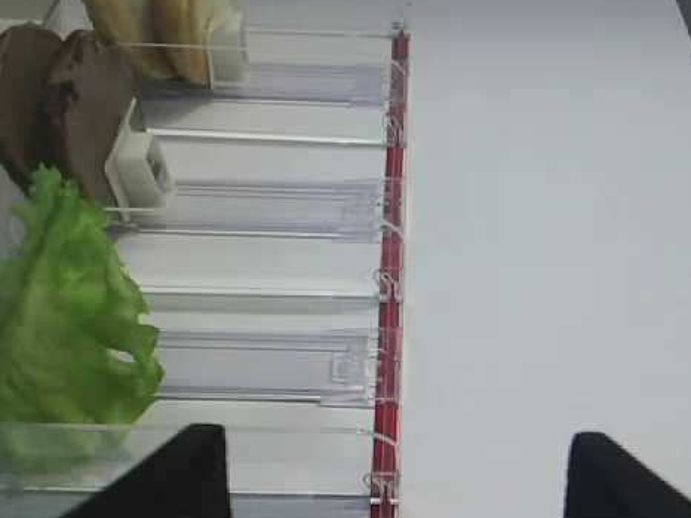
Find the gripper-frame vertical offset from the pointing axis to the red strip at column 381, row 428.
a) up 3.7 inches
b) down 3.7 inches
b
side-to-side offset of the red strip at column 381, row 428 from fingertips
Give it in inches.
Left 0.4 inches.
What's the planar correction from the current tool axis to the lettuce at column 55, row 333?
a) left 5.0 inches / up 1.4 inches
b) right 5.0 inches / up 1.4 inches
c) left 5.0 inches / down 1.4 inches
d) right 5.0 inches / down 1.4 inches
c
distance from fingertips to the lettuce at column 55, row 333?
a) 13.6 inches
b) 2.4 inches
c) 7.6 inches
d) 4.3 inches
c
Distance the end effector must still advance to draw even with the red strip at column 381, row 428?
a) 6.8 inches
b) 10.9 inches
a
